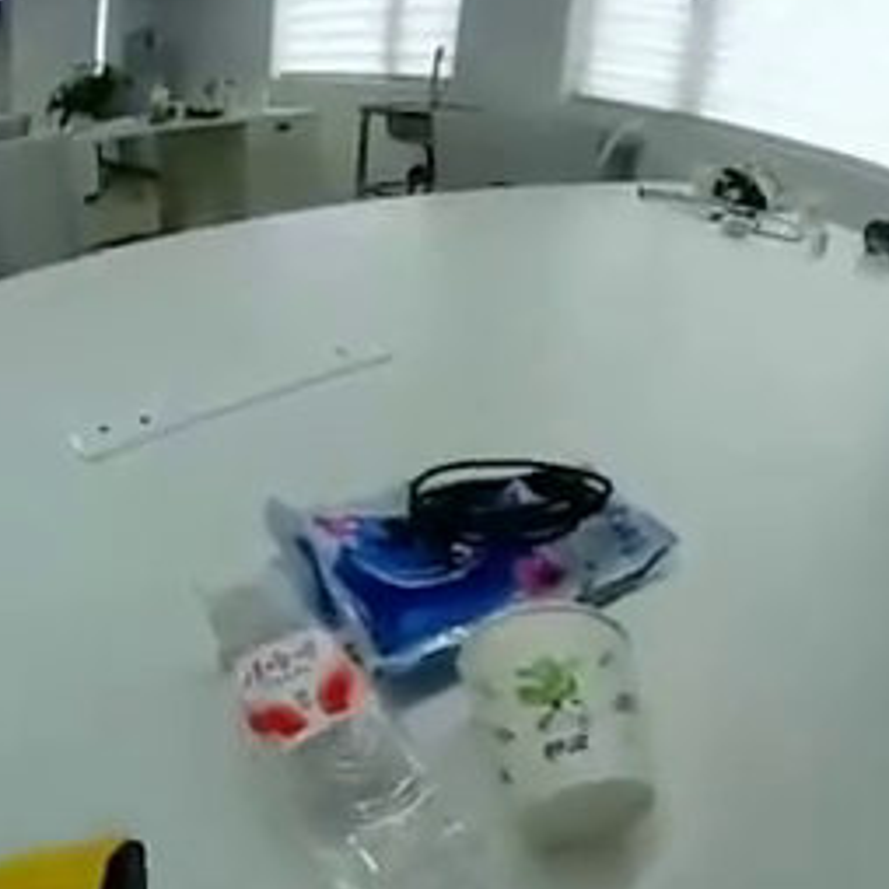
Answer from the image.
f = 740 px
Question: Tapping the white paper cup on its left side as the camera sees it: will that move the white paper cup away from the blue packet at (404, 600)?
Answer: yes

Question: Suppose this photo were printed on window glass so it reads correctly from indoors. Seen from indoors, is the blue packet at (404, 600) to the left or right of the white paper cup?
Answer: left

